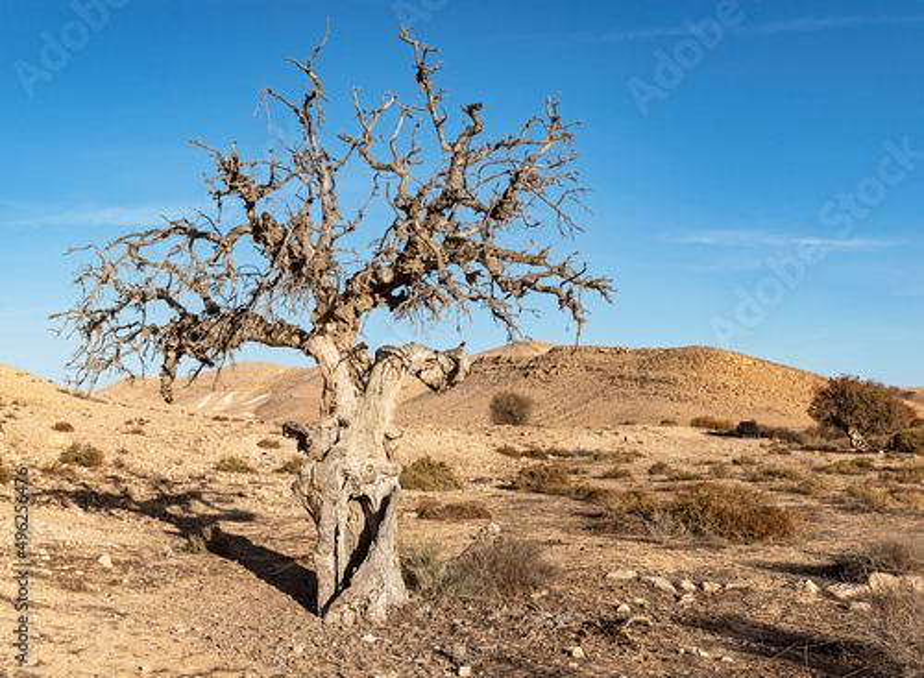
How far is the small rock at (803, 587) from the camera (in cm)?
889.1
